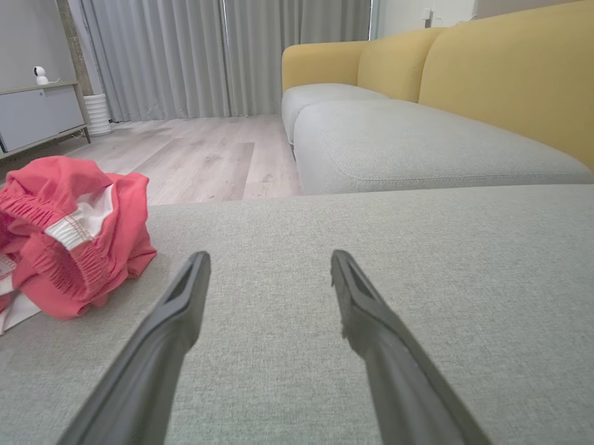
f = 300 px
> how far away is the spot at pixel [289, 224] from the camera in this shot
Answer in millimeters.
Approx. 344 mm.
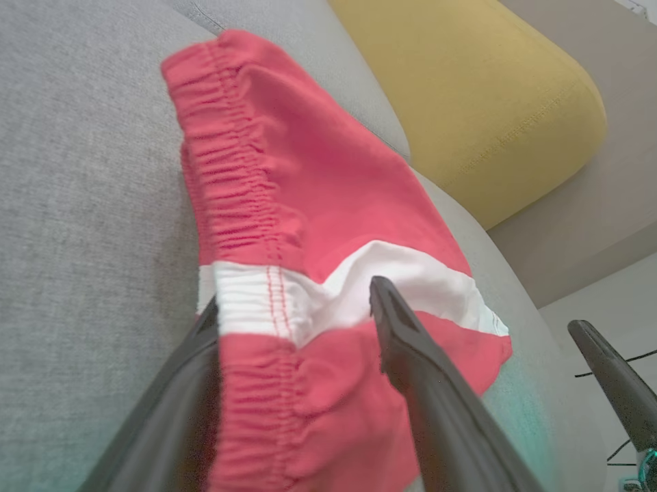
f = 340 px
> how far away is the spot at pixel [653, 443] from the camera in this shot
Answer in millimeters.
Approx. 175 mm.
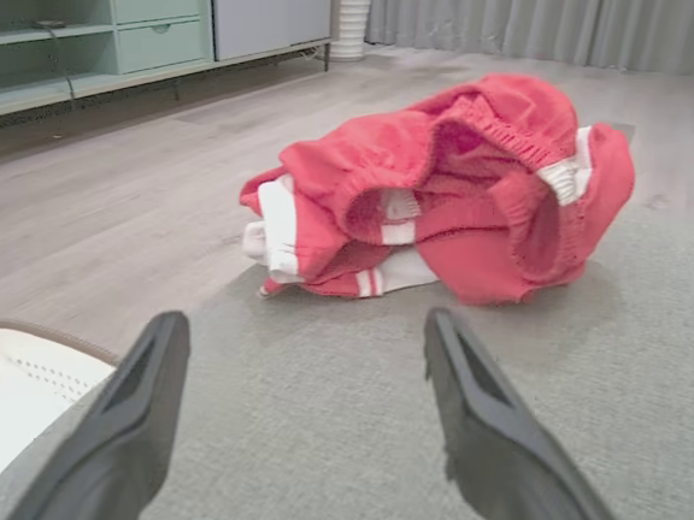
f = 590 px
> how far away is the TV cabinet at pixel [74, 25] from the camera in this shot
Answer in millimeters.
Approx. 1760 mm.
